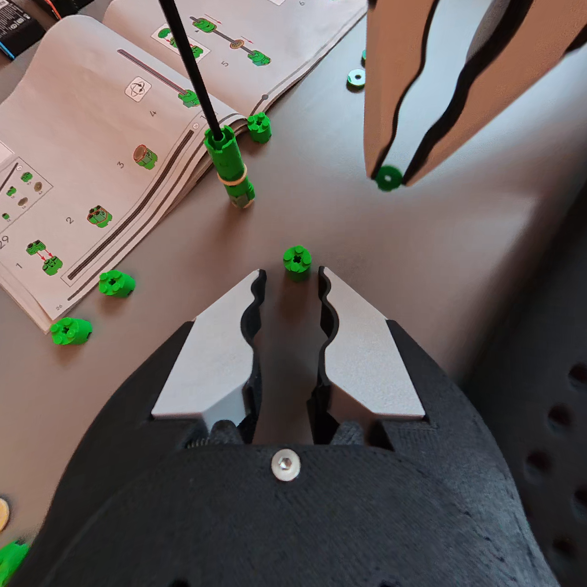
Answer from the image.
[request] Determine whether the open instruction booklet at pixel x=95, y=133 is positioned farther from the camera than the point at x=156, y=405. Return a boolean.
[reply] true
[request] Does the point at x=228, y=90 appear closer to the camera than the black rod at pixel x=187, y=57 in this picture? Return a boolean.
[reply] false
[request] Could you estimate how far the green round brick at pixel x=297, y=261 is from the camera (cm)? Roughly is fine.
[reply] approximately 14 cm
